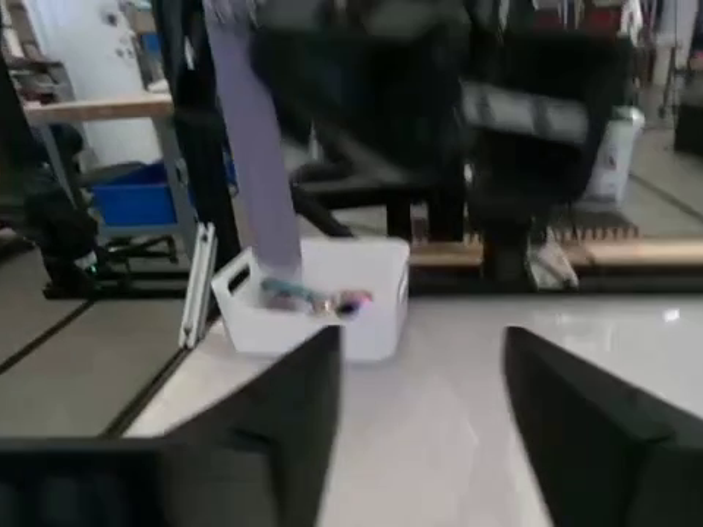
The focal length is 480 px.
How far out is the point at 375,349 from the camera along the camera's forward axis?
0.47m

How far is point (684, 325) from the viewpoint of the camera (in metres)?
0.48

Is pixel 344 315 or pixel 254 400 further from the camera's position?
pixel 344 315

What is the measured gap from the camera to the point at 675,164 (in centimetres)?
389.2

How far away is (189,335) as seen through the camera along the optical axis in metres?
0.55

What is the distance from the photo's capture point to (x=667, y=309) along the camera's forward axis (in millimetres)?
512

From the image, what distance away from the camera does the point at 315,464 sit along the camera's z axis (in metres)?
0.08

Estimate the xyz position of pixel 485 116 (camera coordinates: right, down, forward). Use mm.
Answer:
(49, -53, 170)

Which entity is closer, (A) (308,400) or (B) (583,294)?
(A) (308,400)

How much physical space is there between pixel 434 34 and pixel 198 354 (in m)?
0.46

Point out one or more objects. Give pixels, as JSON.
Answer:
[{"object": "blurred lavender strip", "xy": [254, 139]}]

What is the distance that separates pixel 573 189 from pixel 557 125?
24mm

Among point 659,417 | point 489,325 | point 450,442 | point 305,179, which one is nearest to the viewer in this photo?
point 659,417

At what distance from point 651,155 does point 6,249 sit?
5.20m

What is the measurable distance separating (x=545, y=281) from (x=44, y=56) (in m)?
3.59

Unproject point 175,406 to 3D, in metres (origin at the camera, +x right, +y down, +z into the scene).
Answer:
(-0.162, 0.132, 0.446)

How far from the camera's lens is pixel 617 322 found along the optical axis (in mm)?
499

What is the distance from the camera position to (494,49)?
16.4cm
